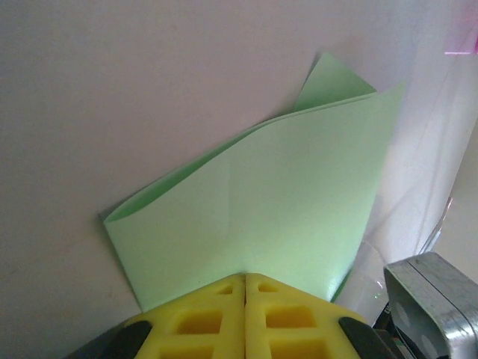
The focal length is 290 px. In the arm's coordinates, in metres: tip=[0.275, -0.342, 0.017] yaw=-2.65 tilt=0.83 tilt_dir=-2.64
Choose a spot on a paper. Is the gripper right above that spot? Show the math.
Paper: pixel (274, 205)
Where the gripper would land: (240, 286)
Error right in the image: about 0.014 m
Error up in the image: about 0.024 m
Image right, in the arm's axes = (cos(yaw), sin(yaw)) = (cos(-2.65), sin(-2.65)) = (-0.882, -0.472)
Image up, in the arm's axes = (-sin(yaw), cos(yaw)) = (0.472, -0.882)
Move = error right * image right + error up * image up = 0.014 * (-0.882, -0.472) + 0.024 * (0.472, -0.882) = (-0.001, -0.028) m
Goal = tip + move = (0.275, -0.342) + (-0.001, -0.028) = (0.274, -0.370) m
Length of the move = sqrt((-0.001)^2 + (-0.028)^2) = 0.028 m
Lined up (within 0.02 m)? 0.028 >= 0.02, so no
